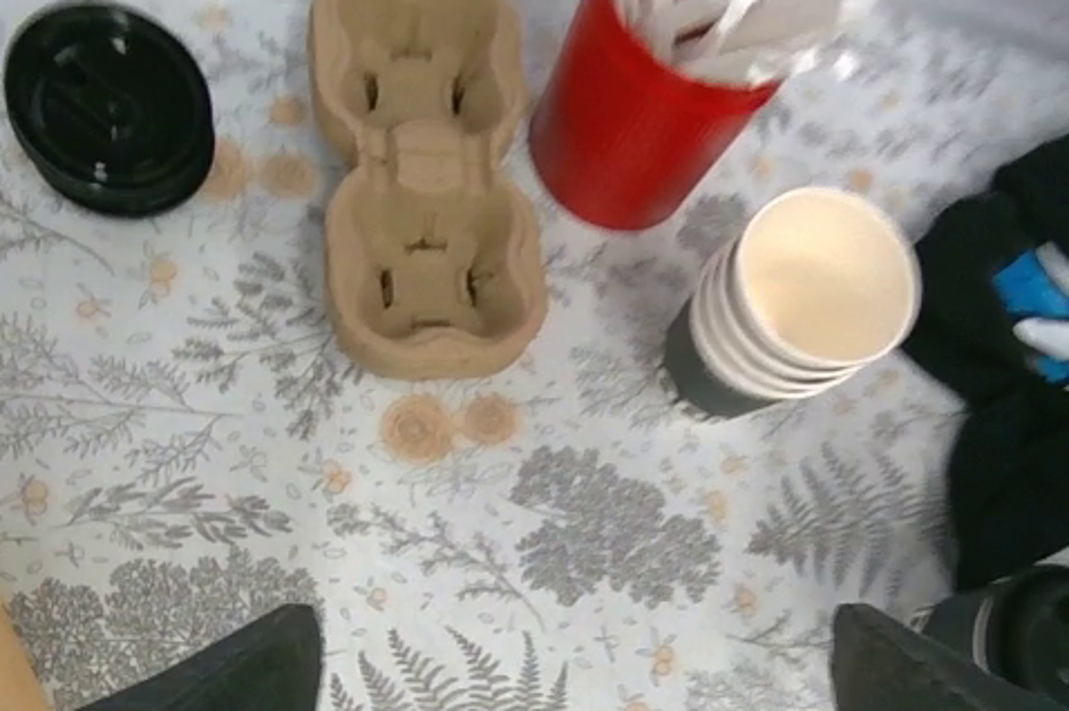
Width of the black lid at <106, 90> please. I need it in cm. Around 8.9 cm across.
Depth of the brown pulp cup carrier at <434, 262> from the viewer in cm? Looks like 51.3 cm.
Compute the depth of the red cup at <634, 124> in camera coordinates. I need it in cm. Maybe 48.5 cm.
